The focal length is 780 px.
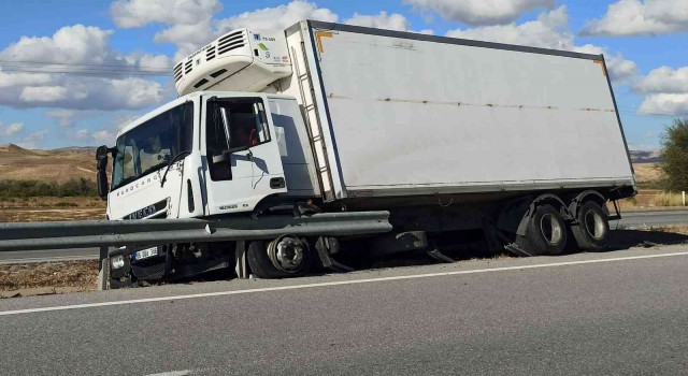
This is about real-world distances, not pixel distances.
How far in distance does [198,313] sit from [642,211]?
35003mm

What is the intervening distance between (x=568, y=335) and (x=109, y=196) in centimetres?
664

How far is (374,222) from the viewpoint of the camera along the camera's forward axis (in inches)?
436

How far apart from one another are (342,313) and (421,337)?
1.16 meters

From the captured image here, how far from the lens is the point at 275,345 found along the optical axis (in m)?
6.02

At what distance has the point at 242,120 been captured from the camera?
9891mm

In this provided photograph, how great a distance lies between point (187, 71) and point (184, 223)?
310cm

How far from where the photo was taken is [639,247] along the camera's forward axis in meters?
15.0

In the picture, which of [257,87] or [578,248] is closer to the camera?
[257,87]

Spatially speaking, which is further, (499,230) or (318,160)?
(499,230)

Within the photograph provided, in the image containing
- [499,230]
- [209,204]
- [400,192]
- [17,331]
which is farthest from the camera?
[499,230]

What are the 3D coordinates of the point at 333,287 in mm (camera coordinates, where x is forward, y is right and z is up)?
(8875, -116, -1125)

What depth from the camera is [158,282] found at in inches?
392

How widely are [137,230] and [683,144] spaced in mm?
49915

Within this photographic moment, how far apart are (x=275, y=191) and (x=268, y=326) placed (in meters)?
3.33

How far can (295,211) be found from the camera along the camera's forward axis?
10.2 m

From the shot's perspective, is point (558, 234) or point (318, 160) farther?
point (558, 234)

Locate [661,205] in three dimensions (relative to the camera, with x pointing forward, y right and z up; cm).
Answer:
(4769, 1931, -108)

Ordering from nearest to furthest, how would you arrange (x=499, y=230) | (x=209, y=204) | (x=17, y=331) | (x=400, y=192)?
1. (x=17, y=331)
2. (x=209, y=204)
3. (x=400, y=192)
4. (x=499, y=230)

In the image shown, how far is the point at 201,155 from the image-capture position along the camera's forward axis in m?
9.41

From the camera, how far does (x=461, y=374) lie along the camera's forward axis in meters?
5.34

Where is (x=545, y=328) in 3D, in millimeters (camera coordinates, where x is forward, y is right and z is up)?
(6859, 1762, -1227)

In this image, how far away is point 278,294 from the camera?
8.27 metres
